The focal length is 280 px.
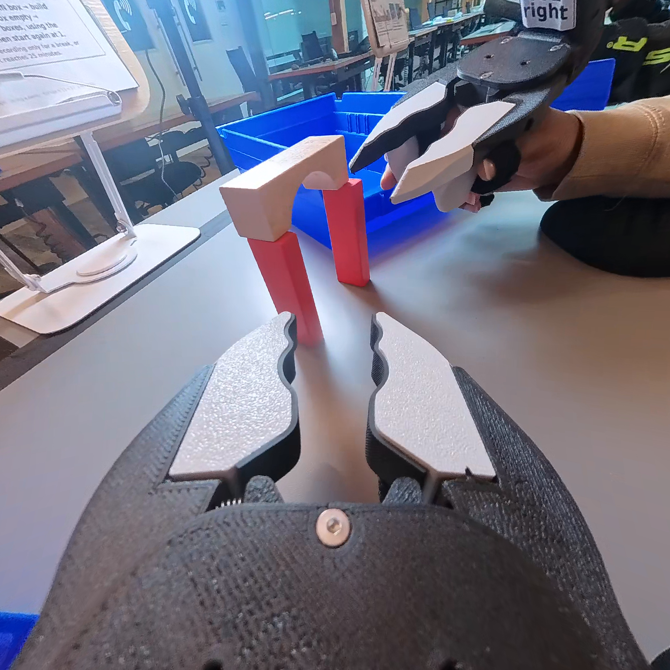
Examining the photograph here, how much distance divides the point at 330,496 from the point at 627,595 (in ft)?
0.40

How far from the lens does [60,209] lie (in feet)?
4.19

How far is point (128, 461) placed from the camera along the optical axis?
0.210ft

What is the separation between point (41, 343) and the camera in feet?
0.94

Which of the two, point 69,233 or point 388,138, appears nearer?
point 388,138

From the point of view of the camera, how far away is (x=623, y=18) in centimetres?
63.4

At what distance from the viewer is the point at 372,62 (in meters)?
3.08

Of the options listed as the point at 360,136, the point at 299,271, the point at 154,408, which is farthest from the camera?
the point at 360,136

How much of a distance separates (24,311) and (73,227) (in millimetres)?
1524

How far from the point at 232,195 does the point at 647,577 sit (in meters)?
0.25

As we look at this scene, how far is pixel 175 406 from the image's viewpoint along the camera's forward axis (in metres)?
0.08

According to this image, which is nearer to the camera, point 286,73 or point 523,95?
point 523,95

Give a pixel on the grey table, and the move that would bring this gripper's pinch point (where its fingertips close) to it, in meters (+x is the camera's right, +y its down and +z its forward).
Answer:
(507, 362), offset (0.115, 0.027, 0.043)

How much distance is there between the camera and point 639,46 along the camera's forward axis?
1.960 feet

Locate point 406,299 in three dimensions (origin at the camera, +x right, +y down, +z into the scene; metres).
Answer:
(0.063, -0.031, 0.246)

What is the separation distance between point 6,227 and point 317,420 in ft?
13.57

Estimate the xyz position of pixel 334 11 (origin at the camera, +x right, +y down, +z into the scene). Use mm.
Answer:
(-2, -4563, 3967)

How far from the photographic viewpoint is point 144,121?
154.4 centimetres
